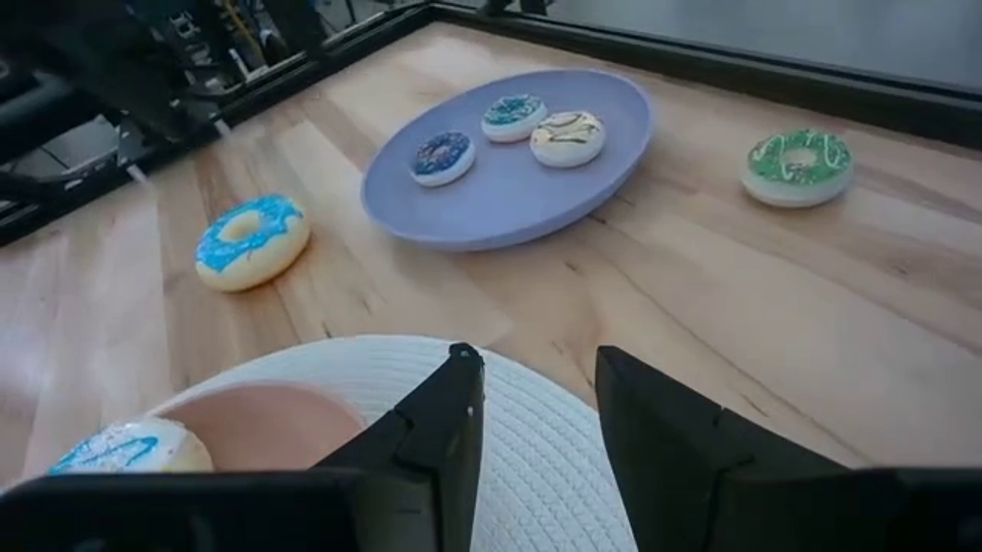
- Two claims: the cream donut at (568,135) is to the left of the tiny green donut at (772,167), or the cream donut at (568,135) is to the right of the tiny green donut at (772,167), from the camera's view. Which direction appears in the false claim: right or left?
- right
- Imagine wiping the image blank with a sideways stroke beginning at the right border. Does the blue-iced donut at (250,244) vanish ahead of the centre point?
- no
- Suppose the blue-iced donut at (250,244) stays put and the tiny green donut at (772,167) is blown away from it. Would the tiny green donut at (772,167) drift to the right in the photo?
- yes
